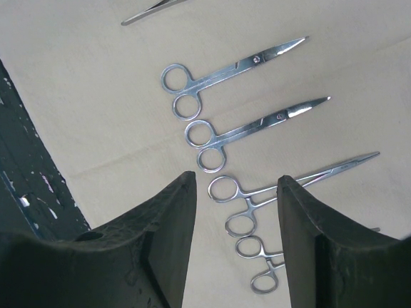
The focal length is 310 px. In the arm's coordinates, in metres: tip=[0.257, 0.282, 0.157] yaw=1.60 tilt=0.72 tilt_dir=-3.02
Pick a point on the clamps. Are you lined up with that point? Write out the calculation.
Clamps: at (249, 197)
Spot straight below the gripper: (251, 139)
Offset right in the picture ≈ -0.002 m
Offset up in the picture ≈ -0.057 m
Picture right, in the arm's axes = (cos(yaw), sin(yaw)) = (cos(1.60), sin(1.60)) = (-0.029, 1.000)
Picture up, in the arm's axes = (-sin(yaw), cos(yaw)) = (-1.000, -0.029)
Move = offset right × picture right + offset up × picture up = -0.002 × (-0.029, 1.000) + (-0.057) × (-1.000, -0.029) = (0.057, 0.000) m
Target = tip + move = (0.257, 0.282) + (0.057, 0.000) = (0.314, 0.282) m
Length of the move = √(0.057² + 0.000²) = 0.057 m
Lined up (within 0.02 m)? 0.057 ≥ 0.02, so no
